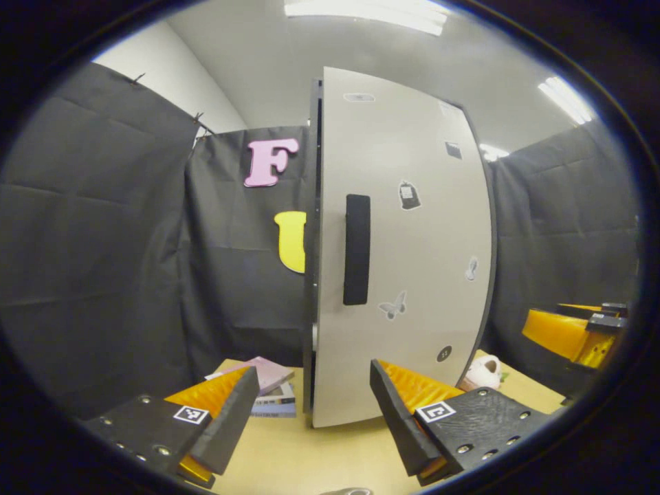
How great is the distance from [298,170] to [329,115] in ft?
2.46

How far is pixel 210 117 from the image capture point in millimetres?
1559

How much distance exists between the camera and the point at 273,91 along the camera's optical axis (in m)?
1.89

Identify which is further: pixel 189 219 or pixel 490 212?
pixel 189 219

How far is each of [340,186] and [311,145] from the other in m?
0.11

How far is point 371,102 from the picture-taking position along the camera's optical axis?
39.5cm

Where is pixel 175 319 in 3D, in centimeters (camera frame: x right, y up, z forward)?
(-73.7, -39.8, 81.9)

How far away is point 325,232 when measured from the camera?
0.37 meters

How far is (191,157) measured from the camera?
1.00 m

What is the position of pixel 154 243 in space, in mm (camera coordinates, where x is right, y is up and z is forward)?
(-791, 27, 766)

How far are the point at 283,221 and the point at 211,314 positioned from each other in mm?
629

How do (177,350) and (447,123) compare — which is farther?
(177,350)

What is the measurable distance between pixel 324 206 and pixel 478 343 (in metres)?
0.48

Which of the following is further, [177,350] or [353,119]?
[177,350]

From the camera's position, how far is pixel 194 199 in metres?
0.96

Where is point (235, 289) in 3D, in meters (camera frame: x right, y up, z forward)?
(-0.434, -0.220, 0.932)

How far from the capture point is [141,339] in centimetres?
59.5

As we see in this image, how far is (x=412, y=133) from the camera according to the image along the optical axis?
0.40m

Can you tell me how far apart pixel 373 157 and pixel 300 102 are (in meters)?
2.62

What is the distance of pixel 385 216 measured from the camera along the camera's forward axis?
0.38 metres

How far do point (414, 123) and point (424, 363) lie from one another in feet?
1.98
